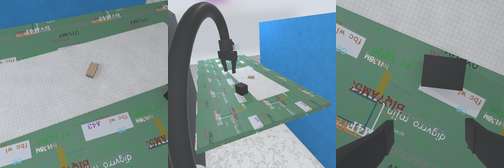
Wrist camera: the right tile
Query: How far is the block displaced vertically from the end effector's aim, in the end effector frame?
[a] down 50 millimeters [b] up 50 millimeters
Result: [b]
Query: I need the approach-axis distance from the fingertips to the block.
[a] 89 millimeters [b] 183 millimeters
Result: [a]
Query: Estimate how far the block sits to the left or right of the gripper tips.
[a] left 22 millimeters [b] right 22 millimeters
Result: [b]
